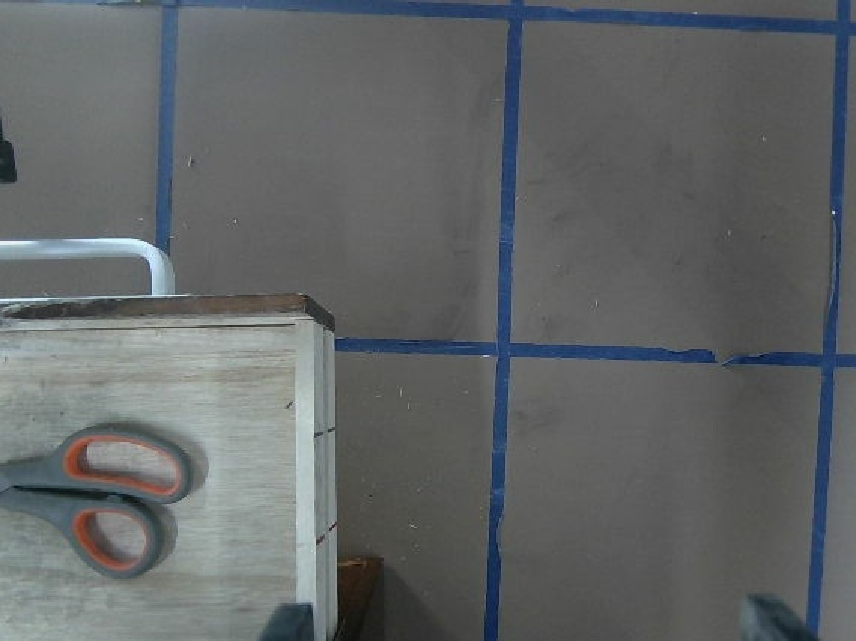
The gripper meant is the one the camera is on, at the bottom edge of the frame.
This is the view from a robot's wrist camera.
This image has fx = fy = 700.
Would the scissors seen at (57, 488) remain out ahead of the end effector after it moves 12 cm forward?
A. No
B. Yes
B
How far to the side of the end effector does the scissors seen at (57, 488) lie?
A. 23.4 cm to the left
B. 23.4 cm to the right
A
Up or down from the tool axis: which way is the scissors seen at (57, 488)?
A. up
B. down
B
